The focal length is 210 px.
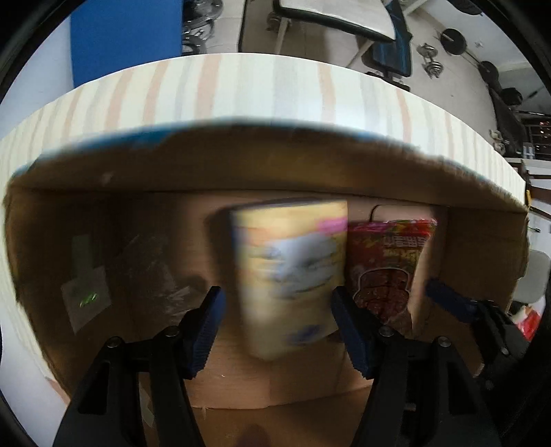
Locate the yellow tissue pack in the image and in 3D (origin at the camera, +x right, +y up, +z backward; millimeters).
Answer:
(293,272), at (7, -18, -95)

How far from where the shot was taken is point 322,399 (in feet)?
0.63

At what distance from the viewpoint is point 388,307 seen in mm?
140

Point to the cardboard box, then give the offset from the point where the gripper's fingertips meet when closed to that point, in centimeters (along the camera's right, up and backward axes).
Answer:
(269,165), offset (-0.2, 5.7, 6.5)

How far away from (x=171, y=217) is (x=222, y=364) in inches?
5.40

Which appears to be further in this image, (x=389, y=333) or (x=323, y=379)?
(x=323, y=379)

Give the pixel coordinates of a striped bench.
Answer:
[241, 93]

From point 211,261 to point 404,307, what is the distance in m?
0.15

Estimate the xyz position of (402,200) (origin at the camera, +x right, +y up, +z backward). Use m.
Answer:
(0.108, 0.029, -0.157)

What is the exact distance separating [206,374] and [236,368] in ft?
0.11

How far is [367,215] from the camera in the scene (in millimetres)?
153

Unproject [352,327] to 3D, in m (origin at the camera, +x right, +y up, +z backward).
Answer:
(0.031, -0.039, -0.078)

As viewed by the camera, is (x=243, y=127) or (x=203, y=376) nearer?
(x=243, y=127)

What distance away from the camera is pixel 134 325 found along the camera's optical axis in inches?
5.30

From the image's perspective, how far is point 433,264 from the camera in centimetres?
18.2

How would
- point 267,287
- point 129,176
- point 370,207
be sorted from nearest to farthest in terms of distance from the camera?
point 129,176
point 267,287
point 370,207

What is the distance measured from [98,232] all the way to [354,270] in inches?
6.83

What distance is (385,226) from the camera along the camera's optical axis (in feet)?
0.44

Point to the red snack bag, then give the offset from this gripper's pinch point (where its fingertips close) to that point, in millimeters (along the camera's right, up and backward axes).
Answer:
[389, 268], offset (80, 10, -2)

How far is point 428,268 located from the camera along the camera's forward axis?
7.13 inches

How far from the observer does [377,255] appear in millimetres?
132
